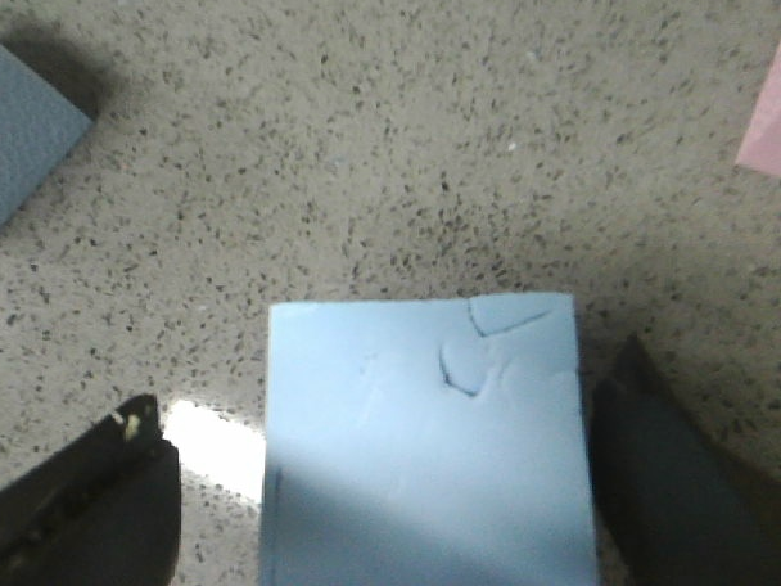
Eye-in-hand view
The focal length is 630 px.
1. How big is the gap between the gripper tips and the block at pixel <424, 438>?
Roughly 0.8 centimetres
